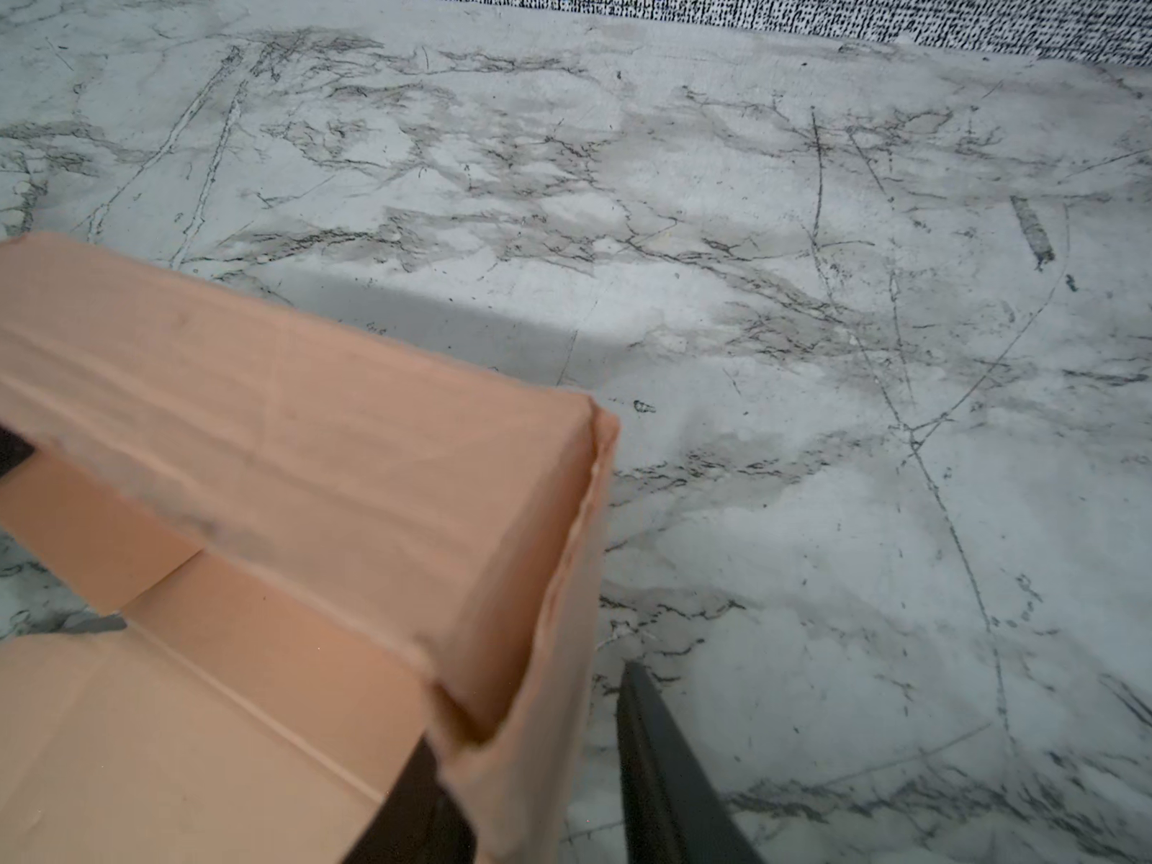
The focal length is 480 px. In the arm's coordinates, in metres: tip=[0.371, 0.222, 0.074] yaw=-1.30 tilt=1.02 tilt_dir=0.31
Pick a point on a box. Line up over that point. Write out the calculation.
Box: pixel (326, 505)
Going straight down, the gripper lands at: (560, 704)
Gap right in the picture ~ -0.031 m
Gap up in the picture ~ 0.021 m
Picture right, in the arm's axes = (cos(yaw), sin(yaw)) = (cos(-1.30), sin(-1.30)) = (0.267, -0.964)
Picture up, in the arm's axes = (-sin(yaw), cos(yaw)) = (0.964, 0.267)
Move = gap right * picture right + gap up * picture up = -0.031 * (0.267, -0.964) + 0.021 * (0.964, 0.267) = (0.012, 0.035) m
New position = tip + move = (0.371, 0.222) + (0.012, 0.035) = (0.383, 0.257) m
Distance to move = sqrt(0.012**2 + 0.035**2) = 0.037 m
Lined up already (within 0.02 m)? 0.037 >= 0.02, so no
